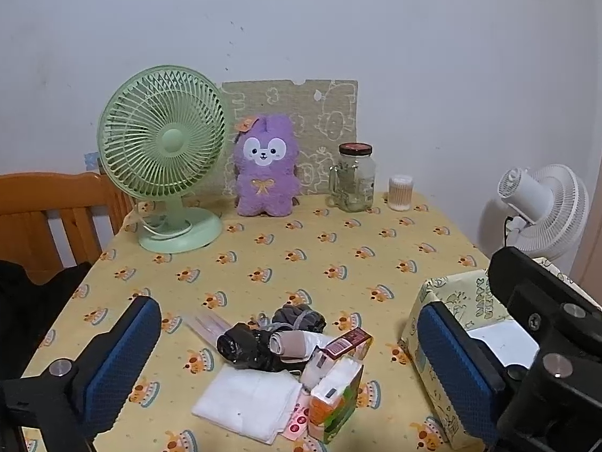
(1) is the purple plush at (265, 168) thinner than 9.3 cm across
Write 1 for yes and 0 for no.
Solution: 0
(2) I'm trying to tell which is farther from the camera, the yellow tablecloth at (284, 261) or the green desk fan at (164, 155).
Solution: the yellow tablecloth
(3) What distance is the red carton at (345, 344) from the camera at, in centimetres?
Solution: ~28.2 cm
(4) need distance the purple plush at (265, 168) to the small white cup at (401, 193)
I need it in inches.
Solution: ~12.0 in
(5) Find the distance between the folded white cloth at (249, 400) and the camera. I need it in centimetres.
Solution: ~26.2 cm
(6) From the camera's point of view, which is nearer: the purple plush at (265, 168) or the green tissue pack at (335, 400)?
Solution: the green tissue pack
